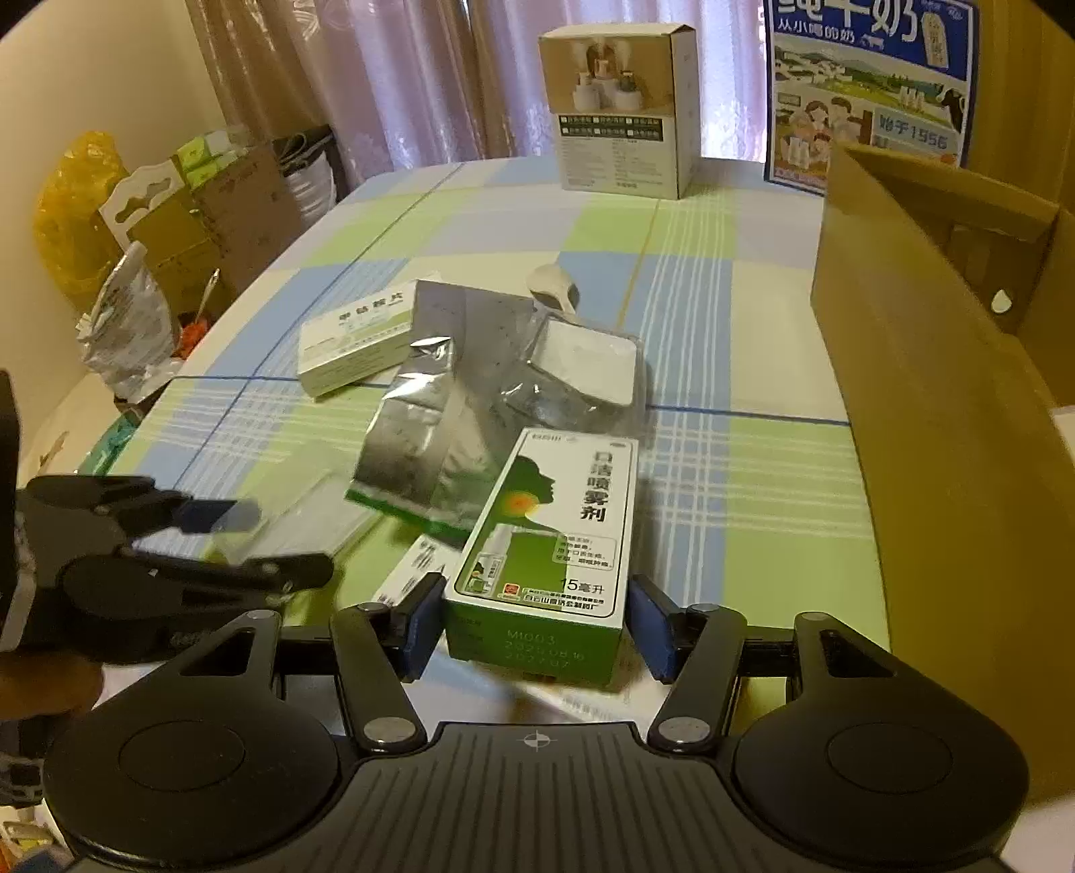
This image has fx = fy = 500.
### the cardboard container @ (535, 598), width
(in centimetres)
4.7 cm

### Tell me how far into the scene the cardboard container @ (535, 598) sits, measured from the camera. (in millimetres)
132 mm

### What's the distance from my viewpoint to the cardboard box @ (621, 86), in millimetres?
368 mm

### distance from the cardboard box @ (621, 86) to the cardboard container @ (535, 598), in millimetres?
463 mm

